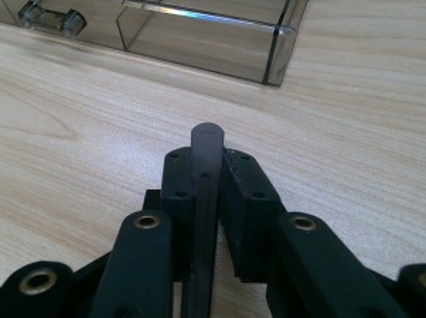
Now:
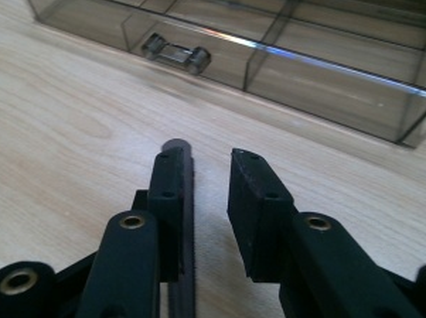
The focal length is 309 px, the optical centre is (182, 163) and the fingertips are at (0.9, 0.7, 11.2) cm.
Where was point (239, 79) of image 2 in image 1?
[119, 40]
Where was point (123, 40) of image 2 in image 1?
[9, 13]
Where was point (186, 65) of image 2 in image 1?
[61, 30]
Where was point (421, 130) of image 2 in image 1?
[274, 66]
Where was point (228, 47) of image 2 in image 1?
[102, 7]
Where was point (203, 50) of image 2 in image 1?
[75, 12]
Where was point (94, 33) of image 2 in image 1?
out of view
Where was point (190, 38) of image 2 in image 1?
[66, 2]
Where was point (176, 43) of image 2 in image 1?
[50, 8]
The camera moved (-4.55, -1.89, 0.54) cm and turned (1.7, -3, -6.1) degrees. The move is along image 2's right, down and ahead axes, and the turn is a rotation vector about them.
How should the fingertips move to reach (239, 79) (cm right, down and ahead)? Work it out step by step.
In image 1: (119, 40)
Lens distortion: small
Corrected for the turn = (119, 40) rotated by (-1.7, 3, 6.1) degrees = (149, 46)
Parallax in x = 149 - 239 = -90 px
Pixels from centre = 149 - 182 = -33 px
Depth = (focal length · move right - pixels from centre · move ahead) / parallax = (309 · (-4.55) - (-33) · 0.54) / (-90) = (-1405.95 - (-17.82)) / (-90) = -1388.13 / (-90) = 15.4 cm
Right of the camera = (x - centre x) · depth / focal length = (239 - 182) · 15.4 / 309 = 2.8 cm
Down from the camera = (y - centre y) · depth / focal length = (79 - 163) · 15.4 / 309 = -4.2 cm
From the fingertips = (right, down, depth) - fingertips = (2.8, -4.2, 15.4) - (0.9, 0.7, 11.2) = (1.9, -4.9, 4.2) cm
If I closed now, would that point be between the fingertips? no
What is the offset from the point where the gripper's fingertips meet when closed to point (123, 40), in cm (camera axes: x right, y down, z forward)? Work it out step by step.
In image 1: (9, 13)
Lens distortion: small
Corrected for the turn = (9, 13) rotated by (-1.7, 3, 6.1) degrees = (47, 12)
Parallax in x = 47 - 123 = -76 px
Pixels from centre = 47 - 182 = -135 px
Depth = (focal length · move right - pixels from centre · move ahead) / parallax = (309 · (-4.55) - (-135) · 0.54) / (-76) = (-1405.95 - (-72.9)) / (-76) = -1333.05 / (-76) = 17.5 cm
Right of the camera = (x - centre x) · depth / focal length = (123 - 182) · 17.5 / 309 = -3.3 cm
Down from the camera = (y - centre y) · depth / focal length = (40 - 163) · 17.5 / 309 = -7.0 cm
From the fingertips = (right, down, depth) - fingertips = (-3.3, -7.0, 17.5) - (0.9, 0.7, 11.2) = (-4.2, -7.7, 6.3) cm
If I closed now, would that point be between the fingertips? no
